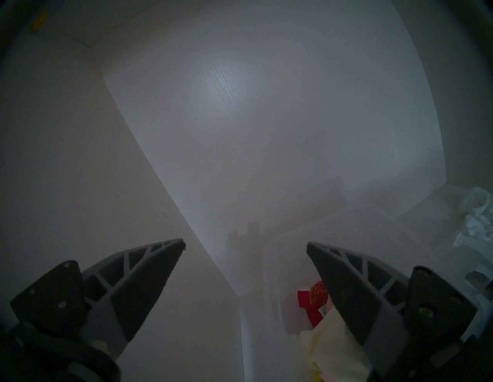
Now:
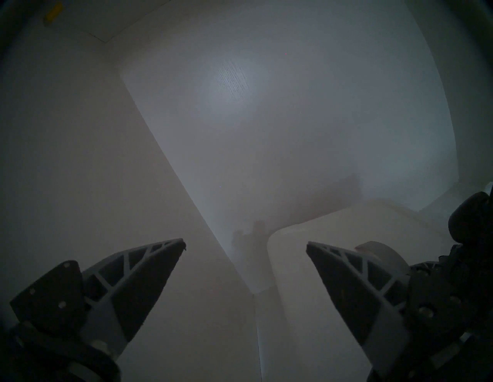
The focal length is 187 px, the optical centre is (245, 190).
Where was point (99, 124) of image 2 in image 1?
[79, 131]
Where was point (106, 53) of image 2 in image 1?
[91, 58]
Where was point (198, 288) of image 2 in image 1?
[180, 294]
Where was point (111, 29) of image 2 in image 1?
[96, 35]
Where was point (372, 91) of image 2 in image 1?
[357, 95]
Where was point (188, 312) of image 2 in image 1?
[168, 319]
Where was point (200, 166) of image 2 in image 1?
[185, 171]
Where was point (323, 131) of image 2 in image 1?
[307, 136]
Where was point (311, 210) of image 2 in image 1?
[297, 214]
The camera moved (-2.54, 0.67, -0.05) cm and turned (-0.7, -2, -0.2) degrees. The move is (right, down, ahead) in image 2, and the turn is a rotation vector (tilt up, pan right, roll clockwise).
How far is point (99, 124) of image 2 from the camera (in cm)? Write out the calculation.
Match in image 1: (79, 131)
Lens distortion: too large to triangulate
Depth by eye ≈ 30.0 cm
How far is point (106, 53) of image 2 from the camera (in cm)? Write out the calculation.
Match in image 1: (91, 58)
Lens distortion: too large to triangulate
Depth by eye ≈ 40.0 cm
